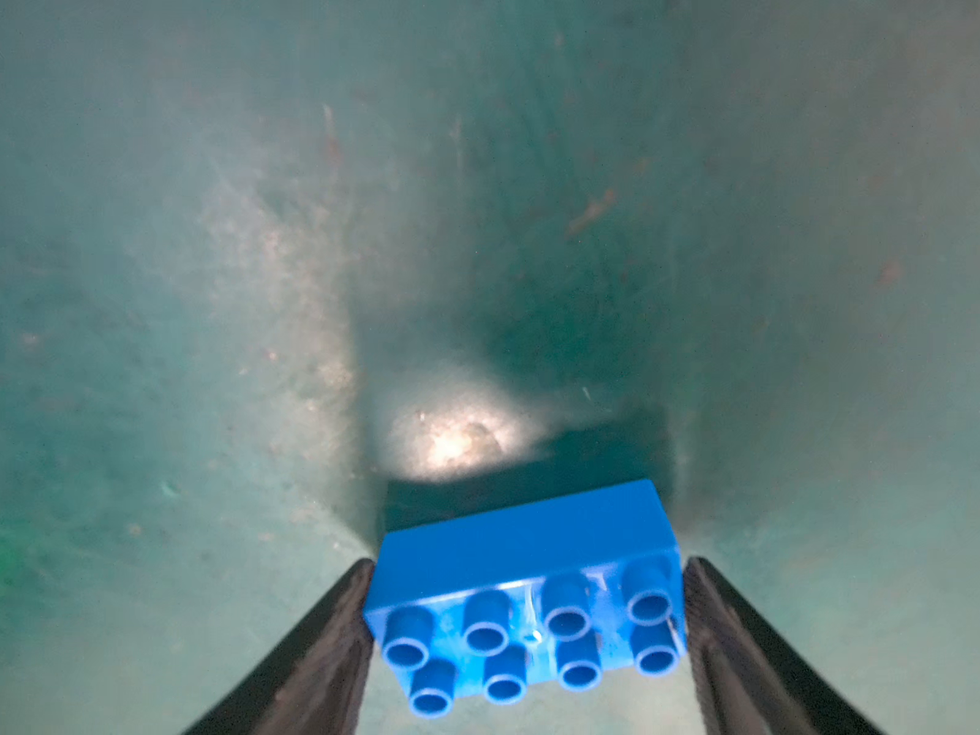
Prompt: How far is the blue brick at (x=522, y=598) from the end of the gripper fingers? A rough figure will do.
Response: 2 cm in a straight line.

